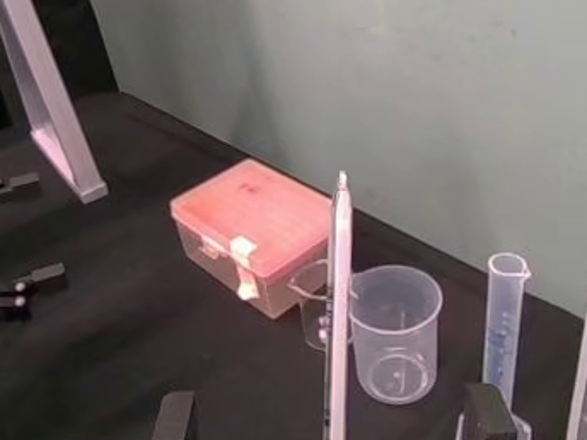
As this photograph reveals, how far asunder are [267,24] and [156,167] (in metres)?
0.41

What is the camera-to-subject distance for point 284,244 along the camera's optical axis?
465mm

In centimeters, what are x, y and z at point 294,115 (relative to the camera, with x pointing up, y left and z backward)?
(16.8, -0.1, -106.4)

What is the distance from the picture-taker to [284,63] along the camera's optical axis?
39.91 inches

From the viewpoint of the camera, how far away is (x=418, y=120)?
0.85 m

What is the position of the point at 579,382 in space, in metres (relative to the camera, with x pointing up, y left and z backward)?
(-0.072, -0.127, -0.304)

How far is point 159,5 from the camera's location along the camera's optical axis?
1222 millimetres

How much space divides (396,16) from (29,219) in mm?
470

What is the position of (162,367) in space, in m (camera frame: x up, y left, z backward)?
(-0.099, 0.088, -0.460)

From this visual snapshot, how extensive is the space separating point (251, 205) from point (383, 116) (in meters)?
0.44

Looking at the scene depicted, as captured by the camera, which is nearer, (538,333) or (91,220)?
(538,333)

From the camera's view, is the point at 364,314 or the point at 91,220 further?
the point at 91,220

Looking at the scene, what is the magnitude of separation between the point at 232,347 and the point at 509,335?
206 mm

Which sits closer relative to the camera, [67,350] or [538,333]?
[538,333]

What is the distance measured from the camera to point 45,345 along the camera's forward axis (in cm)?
49.2

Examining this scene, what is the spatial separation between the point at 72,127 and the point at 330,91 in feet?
1.47

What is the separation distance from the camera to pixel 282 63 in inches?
40.07

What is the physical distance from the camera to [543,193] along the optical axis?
2.478 feet

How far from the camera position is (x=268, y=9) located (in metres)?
0.97

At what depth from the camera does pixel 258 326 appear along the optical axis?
18.86 inches

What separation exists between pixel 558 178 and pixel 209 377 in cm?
46.7

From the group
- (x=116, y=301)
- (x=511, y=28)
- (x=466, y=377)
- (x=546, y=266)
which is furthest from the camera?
(x=546, y=266)

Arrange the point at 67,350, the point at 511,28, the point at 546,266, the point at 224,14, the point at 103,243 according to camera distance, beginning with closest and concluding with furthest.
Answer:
the point at 67,350 < the point at 103,243 < the point at 511,28 < the point at 546,266 < the point at 224,14
